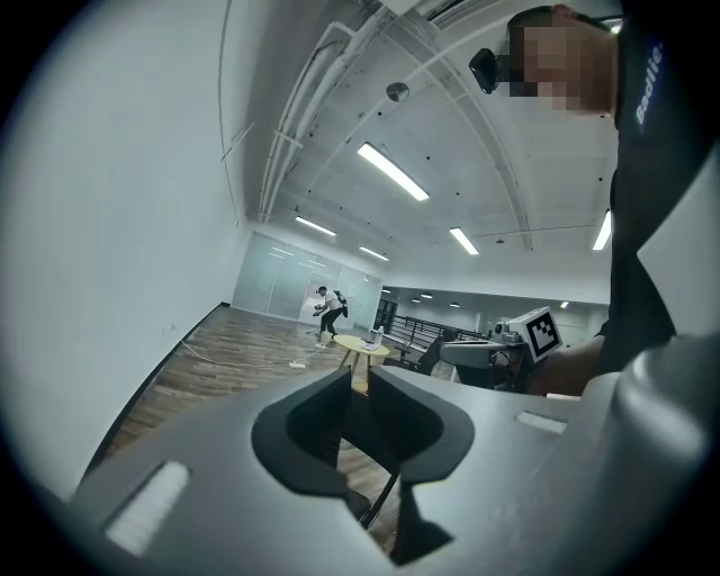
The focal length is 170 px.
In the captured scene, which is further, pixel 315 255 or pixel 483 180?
pixel 315 255

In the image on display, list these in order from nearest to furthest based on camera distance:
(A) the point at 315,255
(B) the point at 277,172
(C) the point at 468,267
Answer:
(B) the point at 277,172 < (C) the point at 468,267 < (A) the point at 315,255

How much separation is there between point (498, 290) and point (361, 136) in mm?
4339

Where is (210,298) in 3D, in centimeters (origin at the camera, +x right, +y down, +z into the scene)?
(-258.1, 25.2, 247.5)

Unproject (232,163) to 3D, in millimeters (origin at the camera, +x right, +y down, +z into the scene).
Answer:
(-1384, -1349, 1403)

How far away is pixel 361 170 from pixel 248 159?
1.898 metres

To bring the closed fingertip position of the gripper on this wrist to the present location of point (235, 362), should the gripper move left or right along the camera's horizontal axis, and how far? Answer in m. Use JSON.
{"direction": "left", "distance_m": 1.380}

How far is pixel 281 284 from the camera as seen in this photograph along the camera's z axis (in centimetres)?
450.5

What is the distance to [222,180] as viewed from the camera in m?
1.375

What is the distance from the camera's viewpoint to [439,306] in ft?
15.611

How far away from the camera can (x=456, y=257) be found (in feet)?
13.872

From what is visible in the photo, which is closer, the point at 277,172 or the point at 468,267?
the point at 277,172

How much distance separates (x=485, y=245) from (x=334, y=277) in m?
4.321

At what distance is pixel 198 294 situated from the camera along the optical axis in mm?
1797

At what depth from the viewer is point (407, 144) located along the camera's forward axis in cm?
195.6

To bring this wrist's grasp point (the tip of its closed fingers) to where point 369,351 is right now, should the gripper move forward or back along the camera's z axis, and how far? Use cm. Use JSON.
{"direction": "forward", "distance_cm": 129.2}

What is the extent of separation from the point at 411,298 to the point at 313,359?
12.420 feet

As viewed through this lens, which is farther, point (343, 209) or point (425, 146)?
point (343, 209)

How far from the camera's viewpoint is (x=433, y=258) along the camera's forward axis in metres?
4.672

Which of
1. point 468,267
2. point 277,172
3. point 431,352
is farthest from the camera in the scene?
point 468,267

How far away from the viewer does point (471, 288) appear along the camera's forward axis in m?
3.917

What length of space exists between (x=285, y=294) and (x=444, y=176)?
4565mm

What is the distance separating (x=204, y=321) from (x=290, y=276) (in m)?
2.610

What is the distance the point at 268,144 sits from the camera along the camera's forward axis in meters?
2.222

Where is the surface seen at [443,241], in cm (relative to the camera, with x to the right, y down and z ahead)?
(236.3, -117.7, 425.6)

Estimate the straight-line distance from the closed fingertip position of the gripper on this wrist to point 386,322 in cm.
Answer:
535.5

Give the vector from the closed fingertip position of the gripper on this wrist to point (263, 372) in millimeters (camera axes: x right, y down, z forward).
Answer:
(-1050, 942, 1540)
